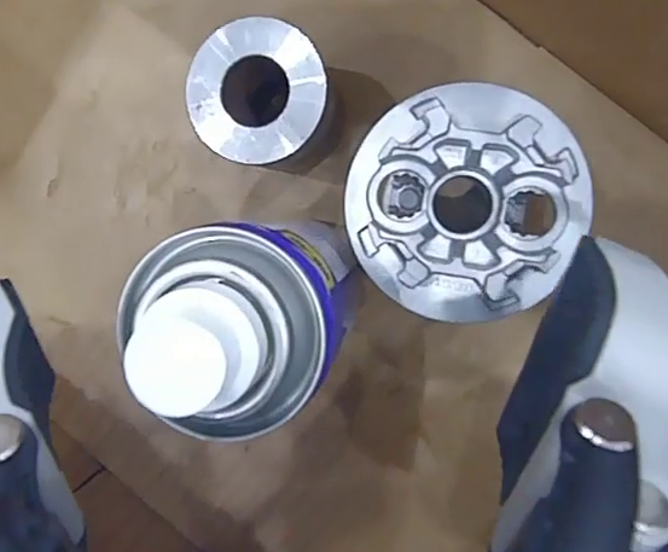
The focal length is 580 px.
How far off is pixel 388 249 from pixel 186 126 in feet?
0.336

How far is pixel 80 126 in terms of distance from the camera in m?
0.209

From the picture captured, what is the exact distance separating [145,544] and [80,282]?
0.097 metres

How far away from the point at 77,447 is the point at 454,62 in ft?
0.650

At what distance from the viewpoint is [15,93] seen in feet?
0.692

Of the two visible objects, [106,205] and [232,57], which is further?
[106,205]

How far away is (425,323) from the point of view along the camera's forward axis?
20.2cm

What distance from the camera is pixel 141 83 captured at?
20.3cm

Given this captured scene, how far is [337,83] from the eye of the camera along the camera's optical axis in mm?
194

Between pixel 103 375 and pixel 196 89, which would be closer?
pixel 196 89

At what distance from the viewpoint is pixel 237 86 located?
0.154 meters

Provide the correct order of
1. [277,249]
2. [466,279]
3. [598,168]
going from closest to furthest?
[277,249]
[466,279]
[598,168]

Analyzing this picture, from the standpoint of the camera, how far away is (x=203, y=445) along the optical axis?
220mm

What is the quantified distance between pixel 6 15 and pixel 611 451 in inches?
9.43

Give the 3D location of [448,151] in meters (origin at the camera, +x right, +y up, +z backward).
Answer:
(0.026, 0.028, -0.136)

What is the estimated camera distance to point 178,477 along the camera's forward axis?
0.734ft

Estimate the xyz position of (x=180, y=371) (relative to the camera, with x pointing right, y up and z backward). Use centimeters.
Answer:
(-2.5, -1.6, -9.3)

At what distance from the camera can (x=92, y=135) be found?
8.23 inches

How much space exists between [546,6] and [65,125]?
17.0 centimetres

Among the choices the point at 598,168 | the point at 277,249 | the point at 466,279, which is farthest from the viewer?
the point at 598,168

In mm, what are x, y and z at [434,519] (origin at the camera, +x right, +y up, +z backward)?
(33, -86, -212)

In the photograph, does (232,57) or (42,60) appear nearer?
(232,57)

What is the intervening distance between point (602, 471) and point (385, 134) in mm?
89
